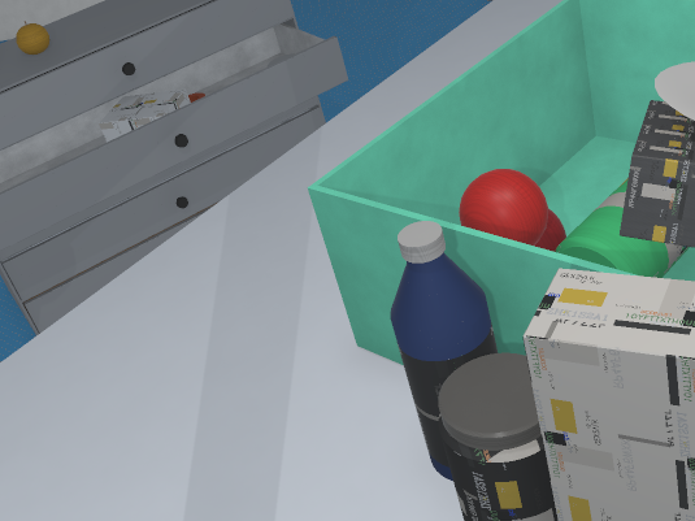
the spot at (x=118, y=321) distance from lens ... 102.1 cm
the jar at (x=499, y=457) depth ... 59.4 cm
the spot at (x=366, y=90) depth ... 290.1 cm
the spot at (x=544, y=21) camera range ... 95.9 cm
